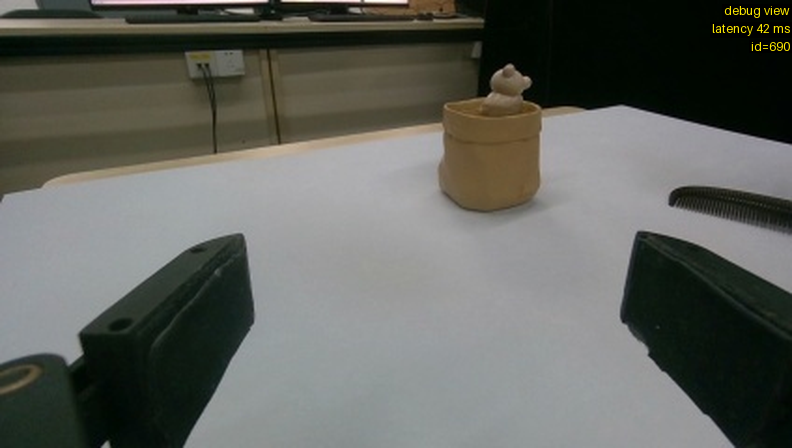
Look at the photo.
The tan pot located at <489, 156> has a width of 7.5cm.
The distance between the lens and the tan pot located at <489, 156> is 31.0cm.
